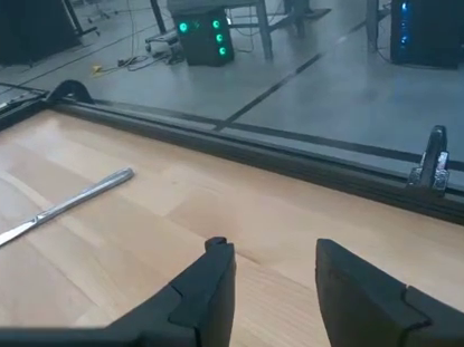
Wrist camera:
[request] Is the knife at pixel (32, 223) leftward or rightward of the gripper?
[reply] Left.
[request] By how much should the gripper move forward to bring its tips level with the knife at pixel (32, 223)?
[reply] About 25.2 cm.
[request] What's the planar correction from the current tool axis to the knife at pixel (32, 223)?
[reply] Left by 23.1 cm; down by 10.1 cm.
